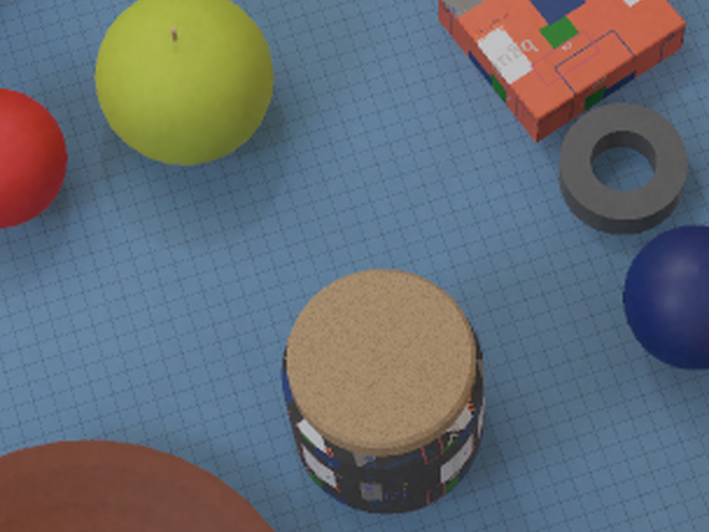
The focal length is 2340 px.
Operator: What is the distance between the camera and the ball seen at (696,297)? Use inches. Answer in JSON.
Robot: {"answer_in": 40.9}
Operator: How far back from the lens is the jar seen at (383,390)? Use inches. Answer in JSON.
Robot: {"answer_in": 39.1}
Operator: Please verify whether the lens is less than 20 inches from the surface at (19,192). Answer in JSON.
Robot: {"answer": false}
Operator: Please report the distance between the lens and the surface at (362,479). Use inches. Answer in JSON.
Robot: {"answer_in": 40.2}
Operator: From the surface at (131,87), how far is the surface at (19,192)? Use inches. Answer in JSON.
Robot: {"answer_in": 2.8}
